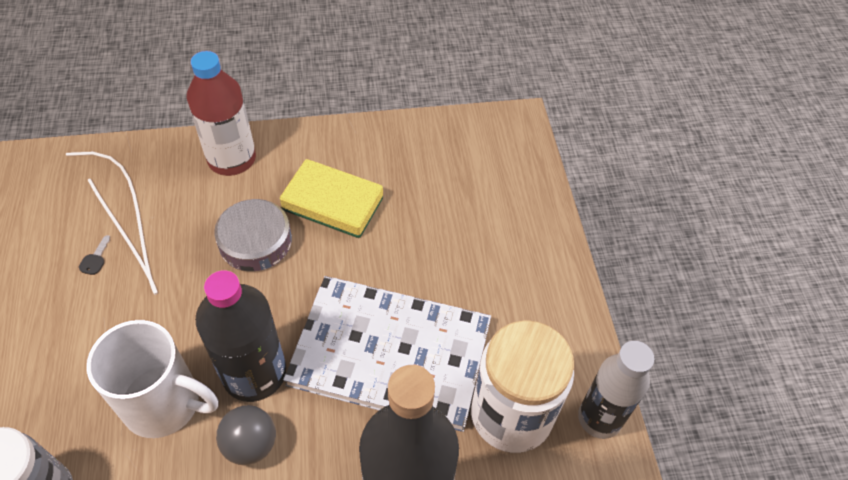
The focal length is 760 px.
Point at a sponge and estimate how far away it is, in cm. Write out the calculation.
Location: (332, 198)
Edge pixels: (290, 182), (374, 213)
Span in pixels = sqrt((374 - 290)^2 + (213 - 182)^2) = 90 px
Actual span: about 11.0 cm
Distance from the camera = focal length * actual span / span in pixels = 760 * 11.0 / 90 = 92.9 cm
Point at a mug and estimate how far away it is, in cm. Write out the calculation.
Location: (139, 368)
Edge pixels: (109, 330), (181, 427)
Span in pixels = sqrt((181 - 109)^2 + (427 - 330)^2) = 121 px
Actual span: about 12.2 cm
Distance from the camera = focal length * actual span / span in pixels = 760 * 12.2 / 121 = 76.6 cm
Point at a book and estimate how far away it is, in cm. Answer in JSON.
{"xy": [384, 340], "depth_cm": 81.2}
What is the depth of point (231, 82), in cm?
86.7
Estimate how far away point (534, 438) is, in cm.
73.0
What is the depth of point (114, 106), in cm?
183.6
